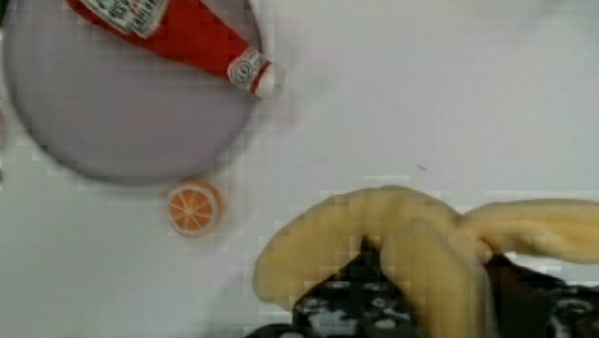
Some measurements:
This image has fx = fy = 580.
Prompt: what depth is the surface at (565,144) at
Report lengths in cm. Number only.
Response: 55.2

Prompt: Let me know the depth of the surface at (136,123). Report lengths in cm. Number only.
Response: 56.6

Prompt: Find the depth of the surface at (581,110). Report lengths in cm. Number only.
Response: 55.2

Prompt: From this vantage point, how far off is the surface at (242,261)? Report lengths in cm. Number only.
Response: 56.5

